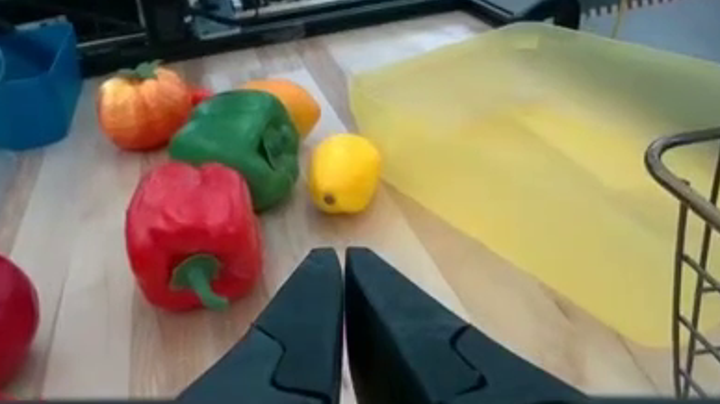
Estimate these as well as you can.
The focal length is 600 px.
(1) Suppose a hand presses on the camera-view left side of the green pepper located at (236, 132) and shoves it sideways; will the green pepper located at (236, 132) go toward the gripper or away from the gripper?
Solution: toward the gripper
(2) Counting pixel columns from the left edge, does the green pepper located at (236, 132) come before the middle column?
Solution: yes
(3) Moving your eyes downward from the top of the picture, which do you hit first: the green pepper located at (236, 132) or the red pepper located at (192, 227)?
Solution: the green pepper
